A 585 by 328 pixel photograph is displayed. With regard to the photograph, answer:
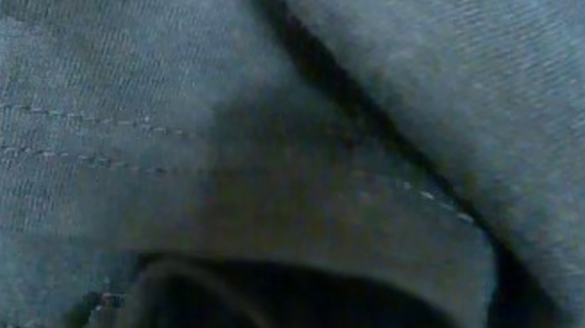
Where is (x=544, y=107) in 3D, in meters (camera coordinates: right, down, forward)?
(0.031, -0.007, 0.076)

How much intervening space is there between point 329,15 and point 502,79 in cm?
2.4

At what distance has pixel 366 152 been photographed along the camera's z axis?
3.43 inches

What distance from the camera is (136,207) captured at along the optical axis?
87mm

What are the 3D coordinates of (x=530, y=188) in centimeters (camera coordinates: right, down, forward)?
(3.0, 0.3, 7.8)

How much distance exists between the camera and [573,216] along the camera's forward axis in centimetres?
7.8

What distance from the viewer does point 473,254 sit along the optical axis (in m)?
0.083

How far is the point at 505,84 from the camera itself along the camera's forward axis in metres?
0.076

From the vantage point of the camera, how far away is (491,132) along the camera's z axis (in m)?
0.078

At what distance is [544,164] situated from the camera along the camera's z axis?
0.077 meters

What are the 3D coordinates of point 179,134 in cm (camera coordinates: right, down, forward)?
(-1.8, -0.5, 8.8)

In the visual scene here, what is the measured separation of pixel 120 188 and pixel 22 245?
21 mm

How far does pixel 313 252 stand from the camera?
0.275 feet

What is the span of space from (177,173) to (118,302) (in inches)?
0.93

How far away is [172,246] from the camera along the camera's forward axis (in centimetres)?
8.7

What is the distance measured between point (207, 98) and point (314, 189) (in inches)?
0.85

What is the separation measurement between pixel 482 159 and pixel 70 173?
0.059m

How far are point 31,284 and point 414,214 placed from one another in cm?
6.2
